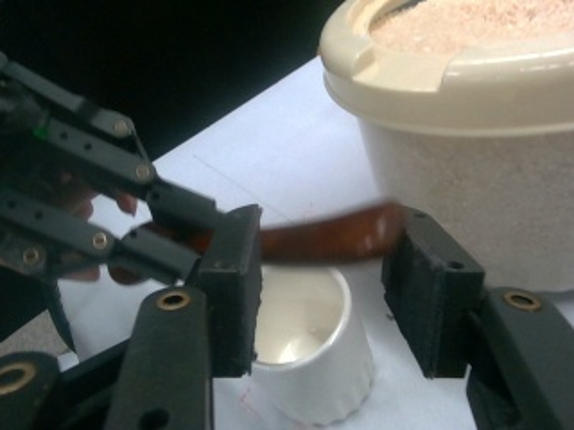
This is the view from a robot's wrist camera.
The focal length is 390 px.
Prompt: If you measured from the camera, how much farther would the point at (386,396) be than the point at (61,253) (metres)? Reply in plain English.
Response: The extra depth of the point at (386,396) over the point at (61,253) is 0.069 metres.

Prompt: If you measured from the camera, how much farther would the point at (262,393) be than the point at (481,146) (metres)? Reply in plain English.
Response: The extra depth of the point at (262,393) over the point at (481,146) is 0.084 metres.

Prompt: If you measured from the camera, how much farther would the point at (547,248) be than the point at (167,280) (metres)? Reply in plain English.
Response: The extra depth of the point at (547,248) over the point at (167,280) is 0.033 metres.

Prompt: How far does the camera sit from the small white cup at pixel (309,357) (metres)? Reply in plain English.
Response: In this image, the depth of the small white cup at pixel (309,357) is roughly 0.161 metres.

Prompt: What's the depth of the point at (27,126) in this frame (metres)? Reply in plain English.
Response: The camera is separated from the point at (27,126) by 0.146 metres.

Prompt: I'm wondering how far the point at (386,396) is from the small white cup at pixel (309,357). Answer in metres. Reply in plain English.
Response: In the real scene, the small white cup at pixel (309,357) and the point at (386,396) are separated by 0.074 metres, point to point.

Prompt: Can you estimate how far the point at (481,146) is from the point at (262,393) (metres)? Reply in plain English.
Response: The Euclidean distance from the point at (262,393) to the point at (481,146) measures 0.181 metres.

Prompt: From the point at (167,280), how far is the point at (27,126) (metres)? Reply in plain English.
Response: The segment joining the point at (167,280) and the point at (27,126) has a length of 0.079 metres.

